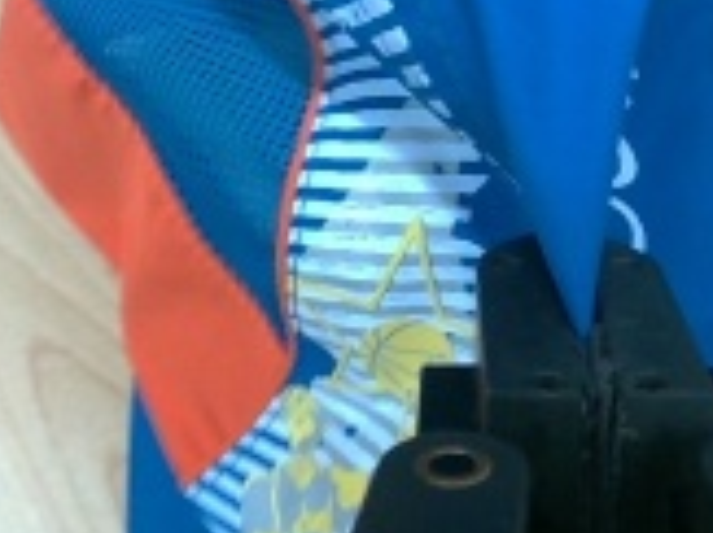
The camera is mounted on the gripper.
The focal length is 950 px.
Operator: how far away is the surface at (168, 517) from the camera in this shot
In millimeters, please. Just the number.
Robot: 181
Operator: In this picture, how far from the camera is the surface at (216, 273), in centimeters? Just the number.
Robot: 15.9
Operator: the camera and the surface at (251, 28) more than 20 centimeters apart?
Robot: No.
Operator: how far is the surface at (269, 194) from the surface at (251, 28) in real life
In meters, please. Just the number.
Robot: 0.025
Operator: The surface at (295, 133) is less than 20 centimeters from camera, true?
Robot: Yes.
